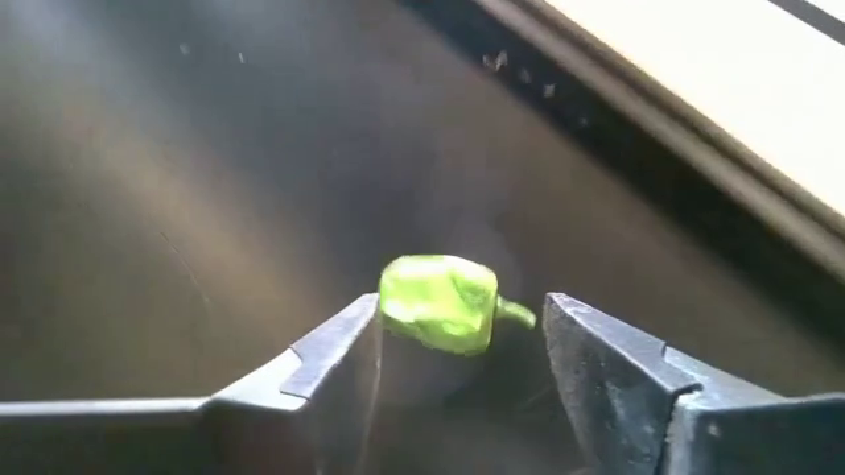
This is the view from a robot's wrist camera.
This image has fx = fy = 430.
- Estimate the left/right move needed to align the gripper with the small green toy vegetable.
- 8 millimeters to the left
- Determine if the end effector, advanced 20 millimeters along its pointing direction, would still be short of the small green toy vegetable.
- No
